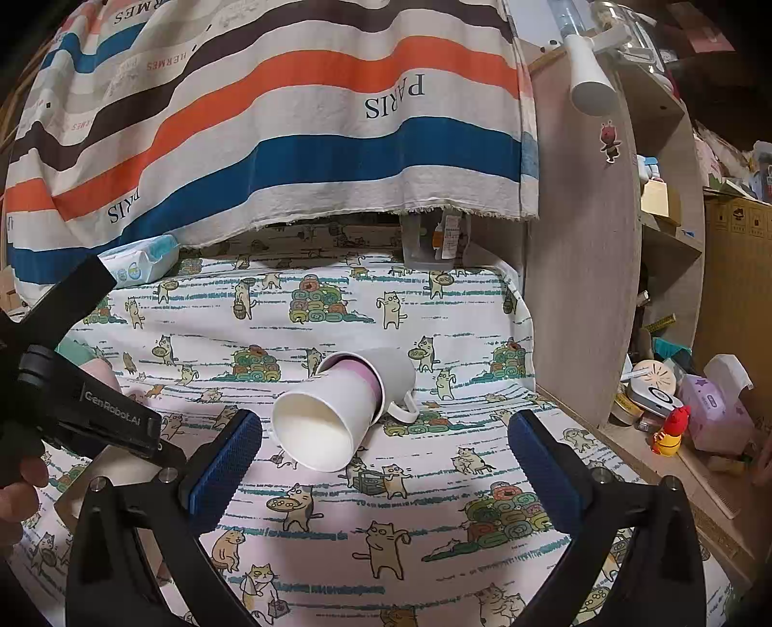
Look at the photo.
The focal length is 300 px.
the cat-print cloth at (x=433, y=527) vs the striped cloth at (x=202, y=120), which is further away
the striped cloth
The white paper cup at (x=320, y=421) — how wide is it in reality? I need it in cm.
7.0 cm
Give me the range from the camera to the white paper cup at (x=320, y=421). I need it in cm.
26.8 cm
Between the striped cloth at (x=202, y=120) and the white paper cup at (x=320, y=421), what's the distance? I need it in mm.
456 mm
